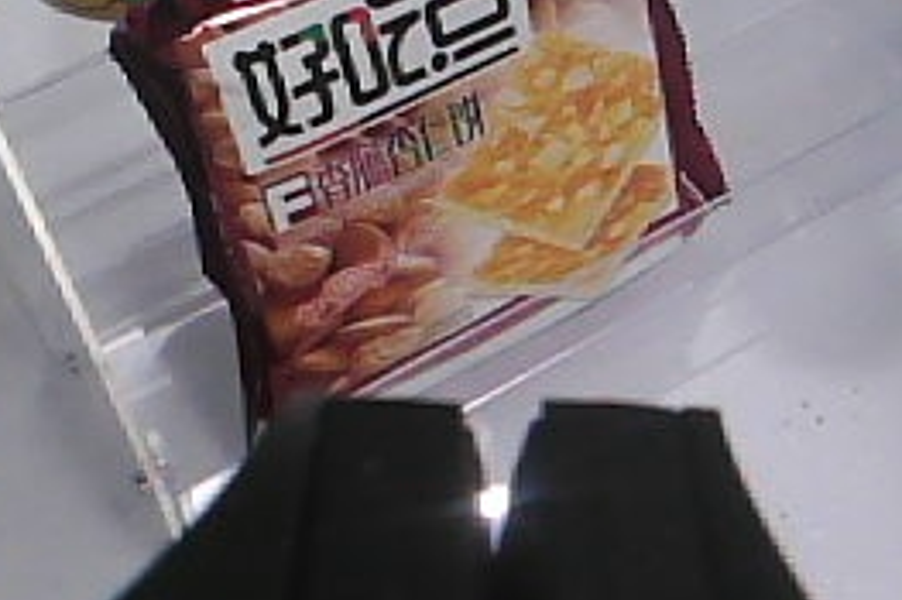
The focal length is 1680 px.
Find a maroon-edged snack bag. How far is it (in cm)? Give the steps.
Location: (426, 114)
Edge pixels: (194, 210), (676, 30)
Apparent span = sqrt((676 - 194)^2 + (210 - 30)^2) = 515 px
Actual span ≈ 13.6 cm
Distance = focal length * actual span / apparent span = 1680 * 13.6 / 515 = 44.4 cm
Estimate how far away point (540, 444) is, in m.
0.109
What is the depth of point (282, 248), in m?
0.399
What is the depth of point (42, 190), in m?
0.514
